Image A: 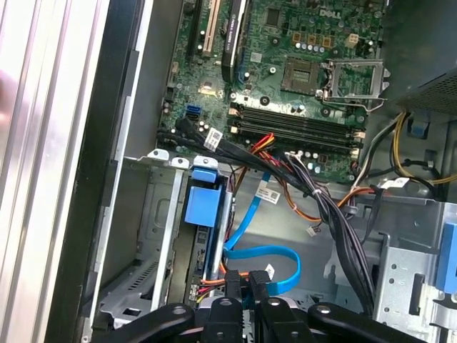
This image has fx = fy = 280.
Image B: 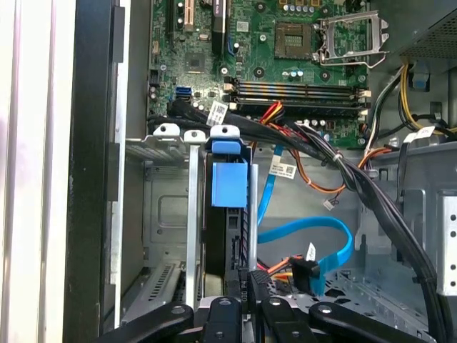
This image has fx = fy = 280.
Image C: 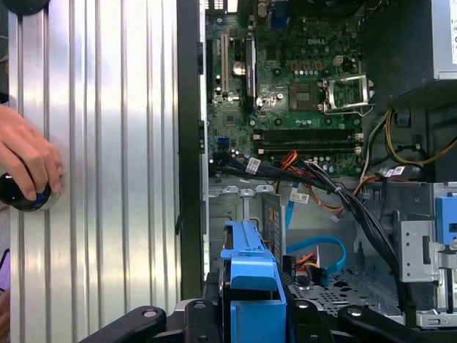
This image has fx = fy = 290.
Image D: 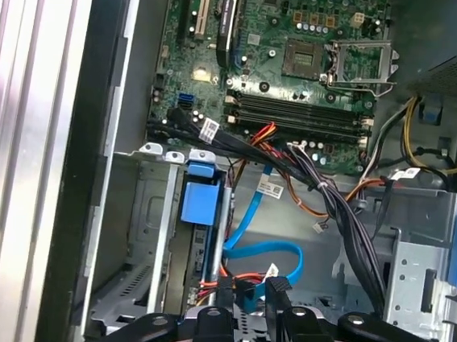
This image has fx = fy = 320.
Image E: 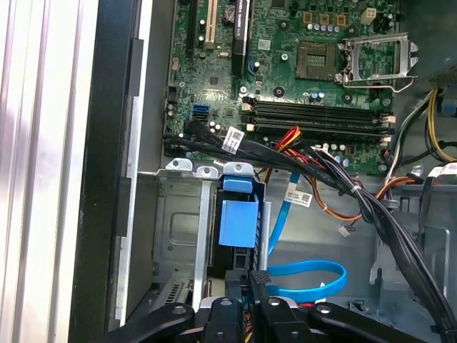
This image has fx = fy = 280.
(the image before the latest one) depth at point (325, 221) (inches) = 14
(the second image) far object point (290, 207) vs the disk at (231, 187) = point (290, 207)
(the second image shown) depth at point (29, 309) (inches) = 12
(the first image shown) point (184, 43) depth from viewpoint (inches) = 14
